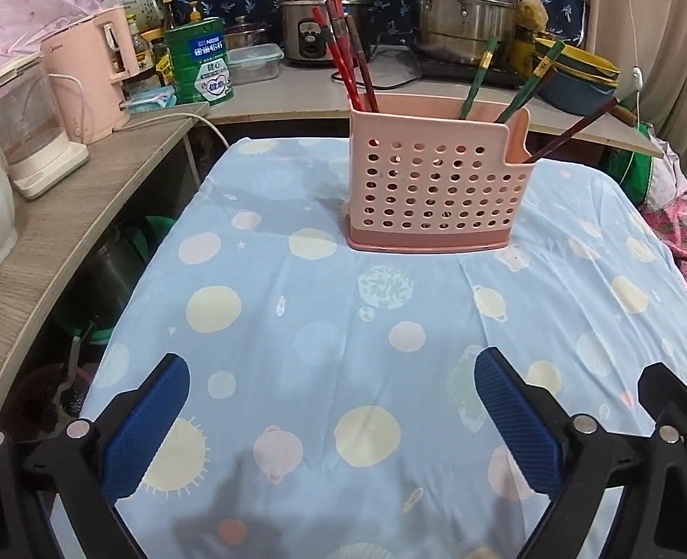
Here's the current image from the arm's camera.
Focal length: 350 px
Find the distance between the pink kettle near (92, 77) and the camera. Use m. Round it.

0.43

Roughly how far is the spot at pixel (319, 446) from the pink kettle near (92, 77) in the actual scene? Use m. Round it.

0.67

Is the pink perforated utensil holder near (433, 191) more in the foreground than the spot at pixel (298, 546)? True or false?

false

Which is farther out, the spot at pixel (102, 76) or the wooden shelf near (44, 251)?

spot at pixel (102, 76)

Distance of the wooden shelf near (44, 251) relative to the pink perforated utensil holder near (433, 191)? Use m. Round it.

0.43

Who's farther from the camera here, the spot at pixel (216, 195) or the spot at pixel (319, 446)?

spot at pixel (216, 195)

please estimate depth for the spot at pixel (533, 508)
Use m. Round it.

0.18

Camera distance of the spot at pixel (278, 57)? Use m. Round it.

0.69

